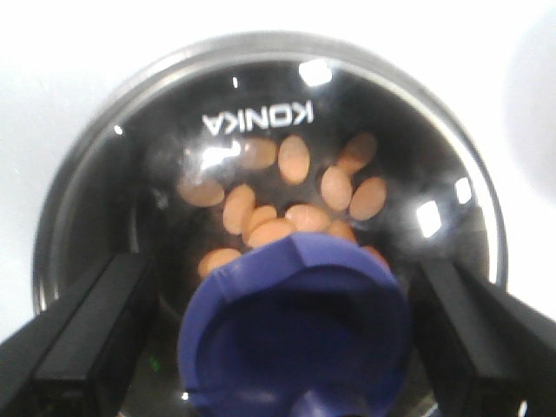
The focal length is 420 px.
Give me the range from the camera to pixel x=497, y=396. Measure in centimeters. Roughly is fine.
7 centimeters.
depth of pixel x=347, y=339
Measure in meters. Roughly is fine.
0.09 meters.
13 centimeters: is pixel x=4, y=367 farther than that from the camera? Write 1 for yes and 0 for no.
0
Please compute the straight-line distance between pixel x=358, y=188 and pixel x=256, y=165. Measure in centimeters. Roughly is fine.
6 centimeters.
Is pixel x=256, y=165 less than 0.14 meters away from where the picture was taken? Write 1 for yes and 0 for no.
0
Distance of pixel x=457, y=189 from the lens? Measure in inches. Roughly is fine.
7 inches.
